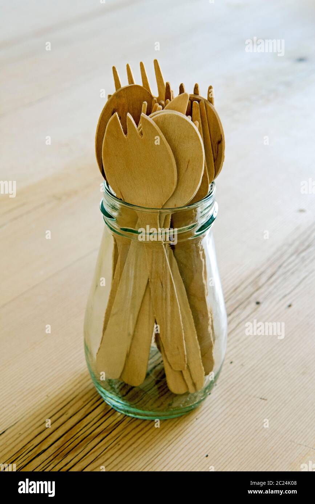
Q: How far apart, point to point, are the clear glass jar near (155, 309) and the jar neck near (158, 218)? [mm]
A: 49 millimetres.
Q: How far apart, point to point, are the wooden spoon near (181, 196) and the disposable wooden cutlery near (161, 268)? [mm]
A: 39 millimetres.
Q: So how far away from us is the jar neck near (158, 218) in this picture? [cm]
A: 37.5 centimetres.
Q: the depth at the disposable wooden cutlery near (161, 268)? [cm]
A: 38.8 centimetres.
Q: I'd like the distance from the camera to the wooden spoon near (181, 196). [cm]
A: 37.0 centimetres.
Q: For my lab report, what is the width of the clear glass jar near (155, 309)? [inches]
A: 2.8 inches.
